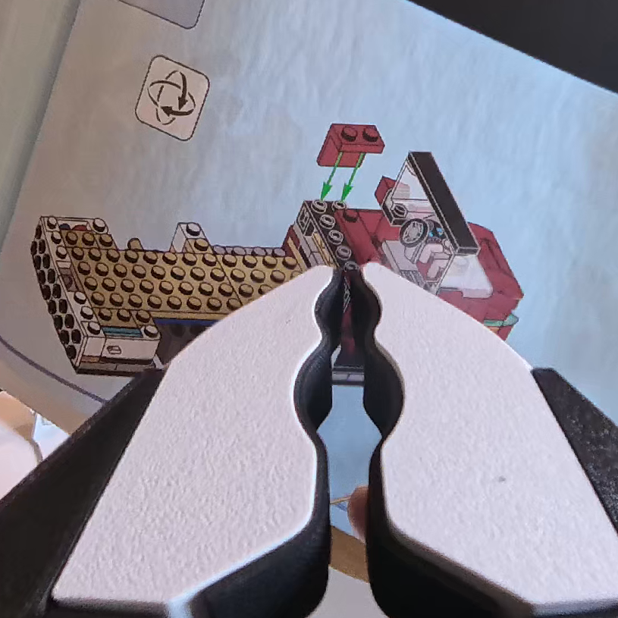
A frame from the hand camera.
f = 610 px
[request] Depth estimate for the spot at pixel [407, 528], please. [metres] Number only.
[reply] 0.070
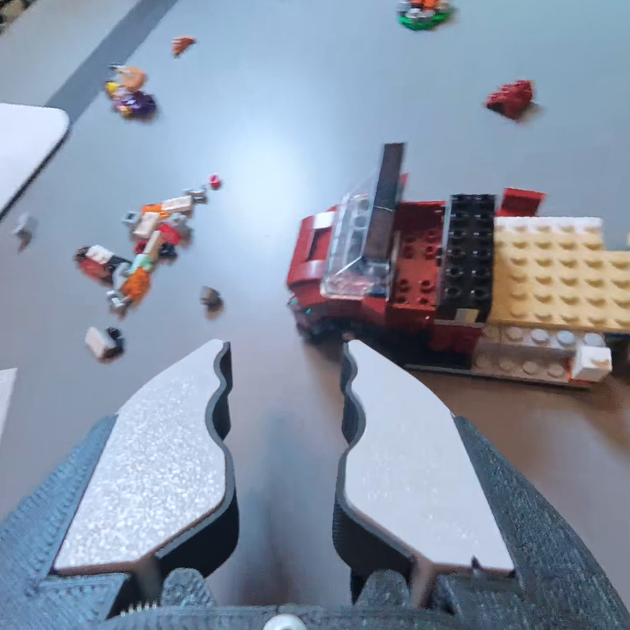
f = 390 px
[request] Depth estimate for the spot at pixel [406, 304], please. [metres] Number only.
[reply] 0.140
